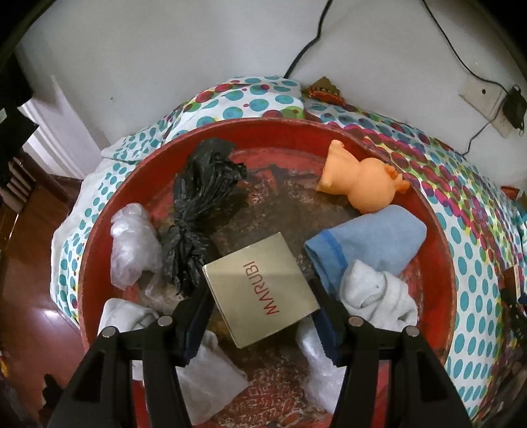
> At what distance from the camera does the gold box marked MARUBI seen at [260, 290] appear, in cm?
Around 8.8 cm.
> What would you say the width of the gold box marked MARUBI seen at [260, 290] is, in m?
It's about 0.043 m across.
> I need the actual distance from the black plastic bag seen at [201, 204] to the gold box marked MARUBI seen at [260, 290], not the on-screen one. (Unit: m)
It's about 0.082 m.
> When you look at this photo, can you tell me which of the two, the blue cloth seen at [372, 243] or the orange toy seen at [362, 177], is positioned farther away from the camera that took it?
The orange toy, by depth.
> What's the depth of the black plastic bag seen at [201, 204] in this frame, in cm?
Roughly 14.1 cm from the viewpoint.
